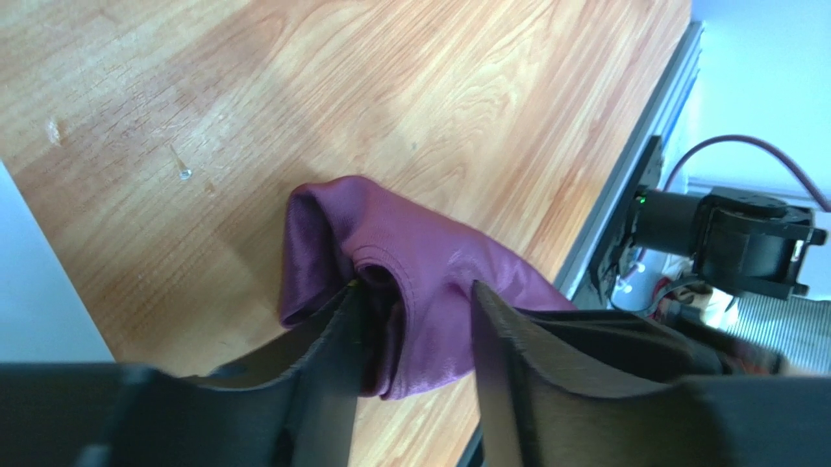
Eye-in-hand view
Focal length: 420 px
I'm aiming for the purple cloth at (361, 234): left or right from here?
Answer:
left
